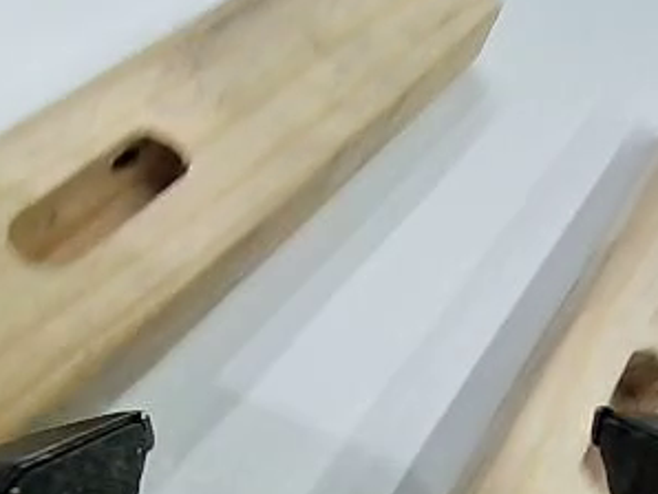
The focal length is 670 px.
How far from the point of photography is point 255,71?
0.135m

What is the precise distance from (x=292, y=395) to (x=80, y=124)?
0.057m

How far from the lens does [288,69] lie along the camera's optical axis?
0.451 feet

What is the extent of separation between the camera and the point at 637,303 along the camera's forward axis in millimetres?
125

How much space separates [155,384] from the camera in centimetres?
11.6

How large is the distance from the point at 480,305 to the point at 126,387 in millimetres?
74

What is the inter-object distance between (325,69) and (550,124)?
0.073 meters

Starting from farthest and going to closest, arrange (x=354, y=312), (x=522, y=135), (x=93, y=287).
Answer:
(x=522, y=135)
(x=354, y=312)
(x=93, y=287)

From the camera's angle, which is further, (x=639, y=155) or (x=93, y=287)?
(x=639, y=155)

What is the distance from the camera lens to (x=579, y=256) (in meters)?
0.159

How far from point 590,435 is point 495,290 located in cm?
4.7

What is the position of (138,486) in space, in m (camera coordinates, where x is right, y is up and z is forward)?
(-0.029, -0.035, 0.097)

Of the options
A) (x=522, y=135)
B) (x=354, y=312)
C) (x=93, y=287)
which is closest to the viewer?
(x=93, y=287)

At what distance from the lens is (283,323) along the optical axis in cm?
12.9

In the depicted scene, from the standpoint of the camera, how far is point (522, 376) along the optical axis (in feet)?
0.420

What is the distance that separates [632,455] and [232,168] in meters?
0.079

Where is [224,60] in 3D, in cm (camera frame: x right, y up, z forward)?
(-1.9, 3.3, 13.5)

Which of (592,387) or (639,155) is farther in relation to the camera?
(639,155)

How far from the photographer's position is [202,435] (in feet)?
0.370

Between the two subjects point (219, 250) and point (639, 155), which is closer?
point (219, 250)

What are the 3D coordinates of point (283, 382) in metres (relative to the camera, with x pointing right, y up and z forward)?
(-0.008, -0.025, 0.122)

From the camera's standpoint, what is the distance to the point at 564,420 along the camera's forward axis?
106mm

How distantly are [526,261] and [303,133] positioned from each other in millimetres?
60
